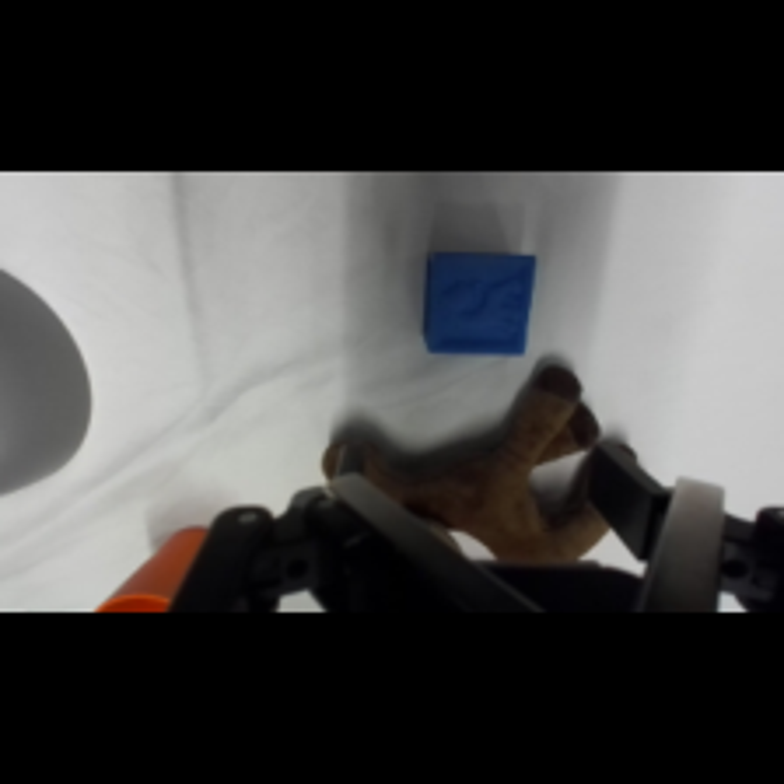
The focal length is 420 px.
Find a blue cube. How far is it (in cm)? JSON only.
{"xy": [481, 302], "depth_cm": 24.1}
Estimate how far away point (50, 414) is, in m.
0.28
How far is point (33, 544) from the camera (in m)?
0.34
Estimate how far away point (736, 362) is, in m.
0.30
